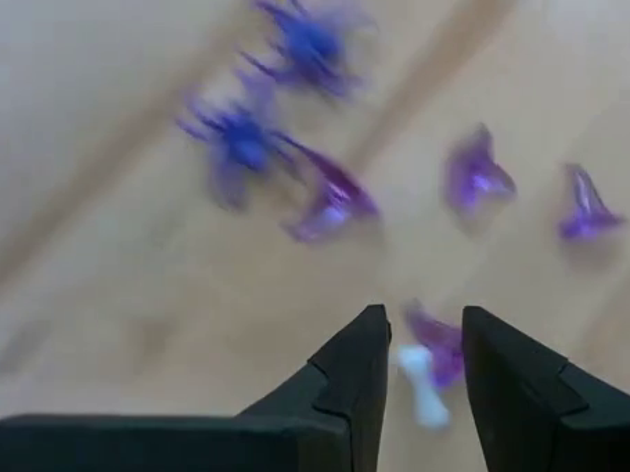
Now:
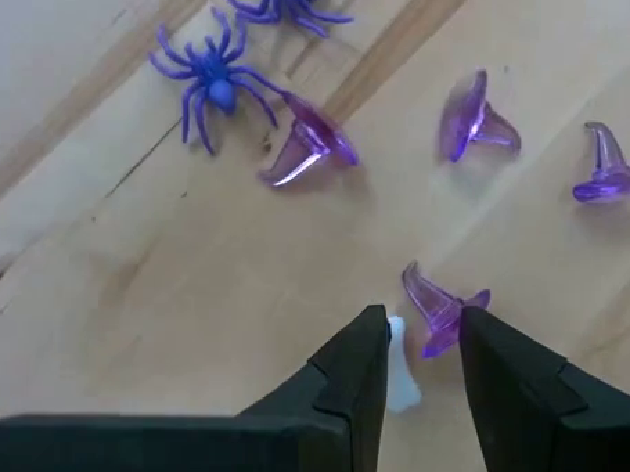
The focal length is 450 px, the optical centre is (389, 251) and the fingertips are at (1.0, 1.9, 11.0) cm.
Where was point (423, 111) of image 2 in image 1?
[431, 162]
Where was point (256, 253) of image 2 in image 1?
[284, 299]
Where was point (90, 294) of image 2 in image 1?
[125, 345]
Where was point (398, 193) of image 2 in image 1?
[410, 237]
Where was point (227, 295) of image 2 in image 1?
[258, 339]
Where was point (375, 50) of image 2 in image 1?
[388, 108]
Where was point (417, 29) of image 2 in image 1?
[424, 89]
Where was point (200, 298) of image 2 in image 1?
[231, 343]
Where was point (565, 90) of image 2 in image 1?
[550, 140]
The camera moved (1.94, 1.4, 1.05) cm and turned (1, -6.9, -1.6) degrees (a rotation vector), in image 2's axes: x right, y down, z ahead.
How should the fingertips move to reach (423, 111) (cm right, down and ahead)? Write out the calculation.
Match in image 1: (431, 162)
Lens distortion: small
Corrected for the turn = (431, 162) rotated by (-1, 6.9, 1.6) degrees = (489, 171)
Shift in x = 489 - 423 = 66 px
Pixels from centre = 489 - 389 = 100 px
Depth = (focal length * move right - pixels from centre * move ahead) / shift = (450 * 1.94 - 100 * 1.05) / 66 = (873 - 105) / 66 = 768 / 66 = 11.6 cm
Right of the camera = (x - centre x) * depth / focal length = (423 - 389) * 11.6 / 450 = 0.9 cm
Down from the camera = (y - centre y) * depth / focal length = (111 - 251) * 11.6 / 450 = -3.6 cm
From the fingertips = (right, down, depth) - fingertips = (0.9, -3.6, 11.6) - (1.0, 1.9, 11.0) = (-0.1, -5.5, 0.6) cm
Between the fingers? no
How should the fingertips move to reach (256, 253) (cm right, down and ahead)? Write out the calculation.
Match in image 1: (284, 299)
Lens distortion: small
Corrected for the turn = (284, 299) rotated by (-1, 6.9, 1.6) degrees = (338, 304)
Shift in x = 338 - 256 = 82 px
Pixels from centre = 338 - 389 = -51 px
Depth = (focal length * move right - pixels from centre * move ahead) / shift = (450 * 1.94 - (-51) * 1.05) / 82 = (873 - (-53.55)) / 82 = 926.55 / 82 = 11.3 cm
Right of the camera = (x - centre x) * depth / focal length = (256 - 389) * 11.3 / 450 = -3.3 cm
Down from the camera = (y - centre y) * depth / focal length = (253 - 251) * 11.3 / 450 = 0.1 cm
From the fingertips = (right, down, depth) - fingertips = (-3.3, 0.1, 11.3) - (1.0, 1.9, 11.0) = (-4.3, -1.8, 0.3) cm
Between the fingers? maybe
